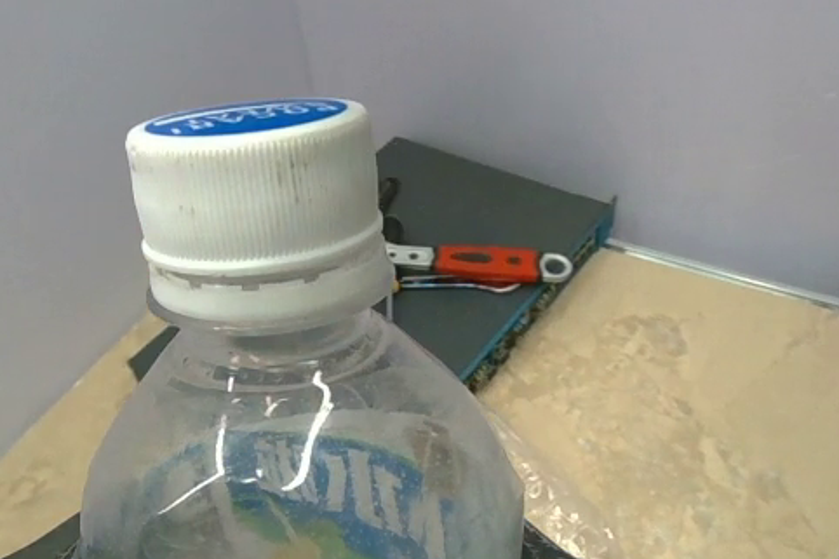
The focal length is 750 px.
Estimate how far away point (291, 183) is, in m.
0.083
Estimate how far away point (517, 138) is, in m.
0.845
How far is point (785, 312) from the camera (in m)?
0.720
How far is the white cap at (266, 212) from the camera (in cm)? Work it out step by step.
True size ≈ 2.8 cm
Edges: (142, 232), (376, 196)
Size in the image = √((376 − 142)² + (232 − 196)²) = 237 px
Depth = focal length × true size ÷ size in the image = 750 × 2.8 ÷ 237 = 8.9 cm
